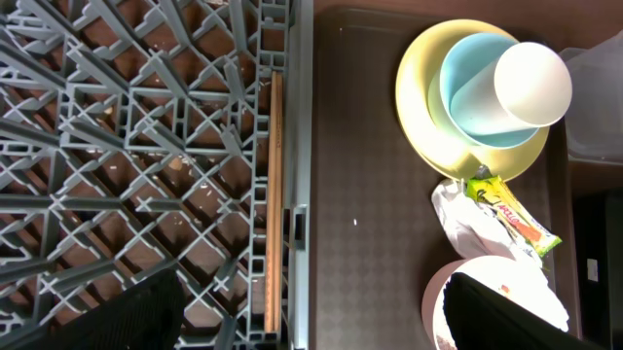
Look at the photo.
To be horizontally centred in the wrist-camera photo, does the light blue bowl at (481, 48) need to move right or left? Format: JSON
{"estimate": "left"}
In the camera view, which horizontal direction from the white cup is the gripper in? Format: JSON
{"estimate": "left"}
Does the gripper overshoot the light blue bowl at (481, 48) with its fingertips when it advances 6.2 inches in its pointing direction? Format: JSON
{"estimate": false}
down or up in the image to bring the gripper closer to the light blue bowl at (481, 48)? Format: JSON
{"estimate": "up"}
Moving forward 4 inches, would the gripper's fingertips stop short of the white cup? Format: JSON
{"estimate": true}
